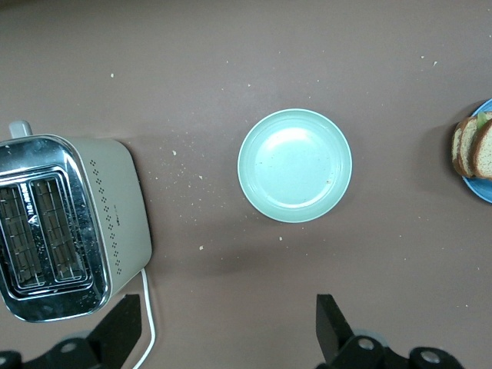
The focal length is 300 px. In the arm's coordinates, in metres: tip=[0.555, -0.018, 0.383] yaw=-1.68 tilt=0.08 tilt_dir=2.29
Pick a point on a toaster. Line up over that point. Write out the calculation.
Toaster: at (66, 222)
Where the gripper would land: (254, 190)
Offset right in the picture ≈ -0.253 m
Offset up in the picture ≈ -0.017 m
Picture right, in the arm's axes = (cos(yaw), sin(yaw)) = (cos(-1.68), sin(-1.68)) = (-0.109, -0.994)
Picture up, in the arm's axes = (-sin(yaw), cos(yaw)) = (0.994, -0.109)
Move = offset right * picture right + offset up * picture up = -0.253 * (-0.109, -0.994) + (-0.017) * (0.994, -0.109) = (0.011, 0.253) m
Target = tip + move = (0.555, -0.018) + (0.011, 0.253) = (0.566, 0.235) m
Distance to move = sqrt(0.011^2 + 0.253^2) = 0.253 m
Lined up before the move (within 0.02 m)? 0.253 >= 0.02, so no
